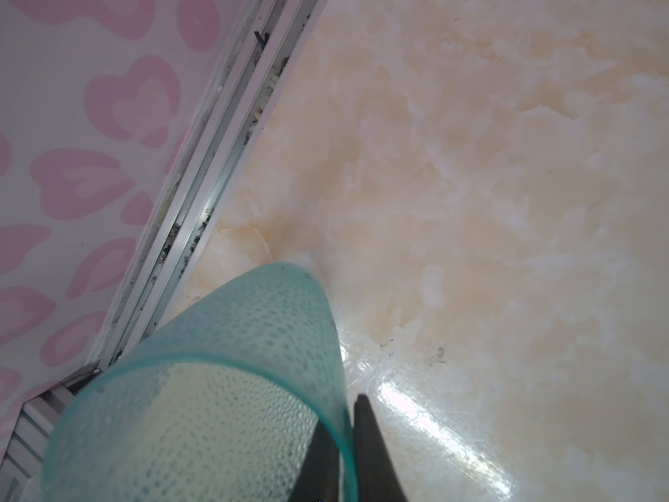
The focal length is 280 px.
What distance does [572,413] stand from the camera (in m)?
0.158

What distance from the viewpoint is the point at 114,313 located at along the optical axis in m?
0.293

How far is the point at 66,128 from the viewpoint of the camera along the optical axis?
0.172 m

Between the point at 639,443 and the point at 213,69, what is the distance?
1.196ft

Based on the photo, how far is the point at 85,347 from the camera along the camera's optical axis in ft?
0.974

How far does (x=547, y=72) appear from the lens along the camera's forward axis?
0.458 feet

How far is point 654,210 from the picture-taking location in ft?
0.445

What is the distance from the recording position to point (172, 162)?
0.813ft

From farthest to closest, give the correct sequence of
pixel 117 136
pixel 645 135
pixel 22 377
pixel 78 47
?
pixel 22 377
pixel 117 136
pixel 78 47
pixel 645 135

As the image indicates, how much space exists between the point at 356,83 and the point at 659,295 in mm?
196

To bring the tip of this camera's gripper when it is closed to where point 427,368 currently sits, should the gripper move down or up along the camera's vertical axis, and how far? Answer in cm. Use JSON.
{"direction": "down", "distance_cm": 2.0}

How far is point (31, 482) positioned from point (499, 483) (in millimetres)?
421

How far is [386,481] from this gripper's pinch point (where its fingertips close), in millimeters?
36

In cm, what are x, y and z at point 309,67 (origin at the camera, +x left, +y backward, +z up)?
(1.5, -17.0, 10.4)

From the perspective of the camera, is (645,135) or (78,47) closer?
(645,135)

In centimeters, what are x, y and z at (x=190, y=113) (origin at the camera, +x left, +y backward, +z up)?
(11.7, -23.5, 10.5)

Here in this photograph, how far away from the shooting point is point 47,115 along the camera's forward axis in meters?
0.161

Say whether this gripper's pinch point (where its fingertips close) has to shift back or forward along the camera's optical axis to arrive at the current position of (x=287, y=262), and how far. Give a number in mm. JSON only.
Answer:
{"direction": "forward", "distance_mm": 92}

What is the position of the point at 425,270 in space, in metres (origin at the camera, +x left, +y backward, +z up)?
(-0.055, -0.168, -0.011)

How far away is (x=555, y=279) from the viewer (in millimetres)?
151

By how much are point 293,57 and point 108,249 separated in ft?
0.704

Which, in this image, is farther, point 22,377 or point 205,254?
point 22,377

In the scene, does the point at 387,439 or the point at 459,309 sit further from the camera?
the point at 387,439

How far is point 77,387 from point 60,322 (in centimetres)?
10.4

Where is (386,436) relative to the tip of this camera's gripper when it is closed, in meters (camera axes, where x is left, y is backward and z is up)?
(-0.032, -0.094, -0.068)

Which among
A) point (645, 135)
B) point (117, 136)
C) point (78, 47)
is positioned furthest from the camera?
point (117, 136)

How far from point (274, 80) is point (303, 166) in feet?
0.215
